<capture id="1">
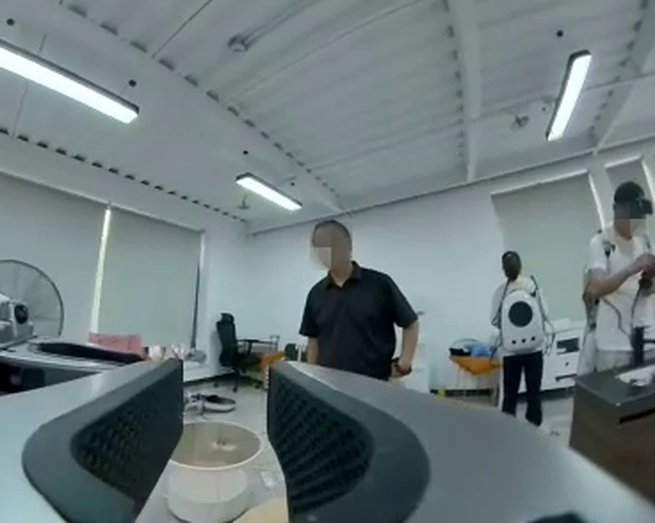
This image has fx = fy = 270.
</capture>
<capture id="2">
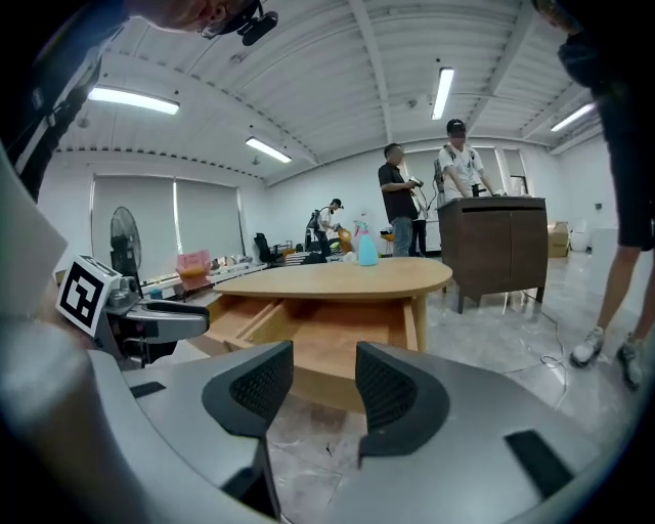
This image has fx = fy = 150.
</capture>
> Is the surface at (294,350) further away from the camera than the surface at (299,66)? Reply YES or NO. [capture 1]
YES
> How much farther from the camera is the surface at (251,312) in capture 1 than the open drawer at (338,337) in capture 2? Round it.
4.3 m
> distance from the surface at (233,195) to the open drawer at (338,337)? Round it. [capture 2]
Approx. 4.5 m
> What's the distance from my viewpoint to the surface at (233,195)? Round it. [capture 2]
Approx. 3.5 m
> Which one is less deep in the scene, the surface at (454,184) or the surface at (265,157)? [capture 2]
The surface at (454,184)
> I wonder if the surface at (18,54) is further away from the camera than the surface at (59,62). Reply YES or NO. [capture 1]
NO
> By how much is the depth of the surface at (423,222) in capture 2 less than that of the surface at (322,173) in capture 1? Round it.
0.9 m
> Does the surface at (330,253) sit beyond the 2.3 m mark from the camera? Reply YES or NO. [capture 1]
NO
